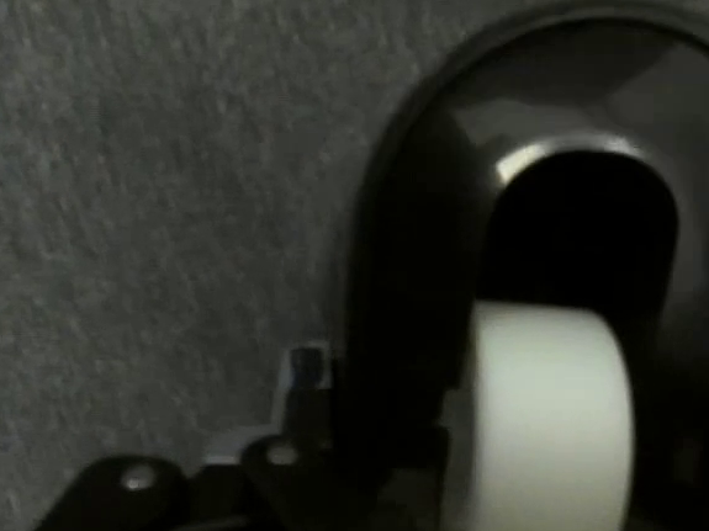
1. Give me the range from the camera to the pale roll at column 549, row 450.
12.9 cm
2. If I'm looking through this camera, how far away is the surface at column 54, row 99?
16.8 cm
3. how far the surface at column 242, row 339 from the pale roll at column 549, row 450
7.0 cm
